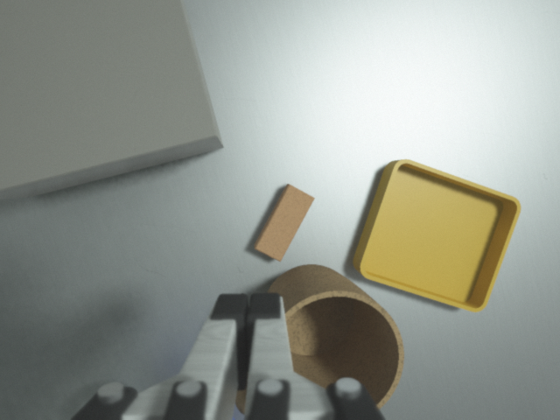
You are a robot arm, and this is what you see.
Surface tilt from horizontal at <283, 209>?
1 deg
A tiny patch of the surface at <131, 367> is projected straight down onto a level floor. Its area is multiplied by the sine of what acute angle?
90 deg
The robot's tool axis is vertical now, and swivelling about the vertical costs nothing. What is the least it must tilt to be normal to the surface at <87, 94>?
0 deg
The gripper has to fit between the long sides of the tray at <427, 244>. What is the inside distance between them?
8 centimetres
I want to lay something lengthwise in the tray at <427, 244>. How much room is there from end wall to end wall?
9 centimetres
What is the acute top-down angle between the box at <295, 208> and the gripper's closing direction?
61 deg
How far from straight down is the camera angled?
7 deg
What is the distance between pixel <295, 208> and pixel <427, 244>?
11 centimetres
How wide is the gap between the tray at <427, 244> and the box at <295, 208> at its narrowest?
4 centimetres
